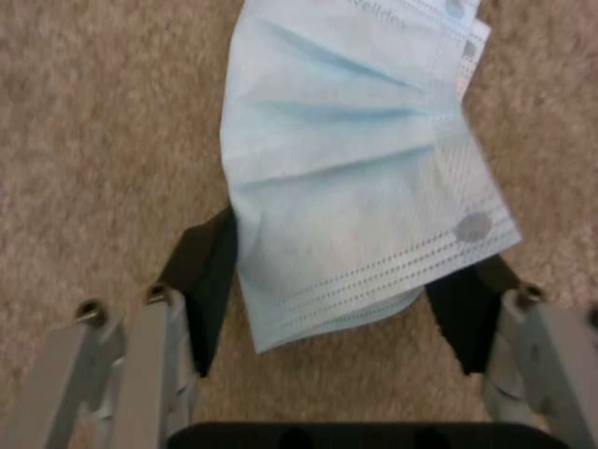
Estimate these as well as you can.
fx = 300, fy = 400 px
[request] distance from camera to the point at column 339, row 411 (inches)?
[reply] That's 5.3 inches.
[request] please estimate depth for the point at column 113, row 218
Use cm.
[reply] The point at column 113, row 218 sits about 13.5 centimetres away.
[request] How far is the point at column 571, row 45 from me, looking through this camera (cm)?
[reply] Around 13.4 centimetres.
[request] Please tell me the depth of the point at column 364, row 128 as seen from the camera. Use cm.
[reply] The point at column 364, row 128 sits about 10.8 centimetres away.
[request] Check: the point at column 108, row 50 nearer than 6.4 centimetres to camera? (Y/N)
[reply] N
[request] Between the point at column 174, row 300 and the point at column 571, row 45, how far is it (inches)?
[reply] Roughly 7.1 inches in a straight line.
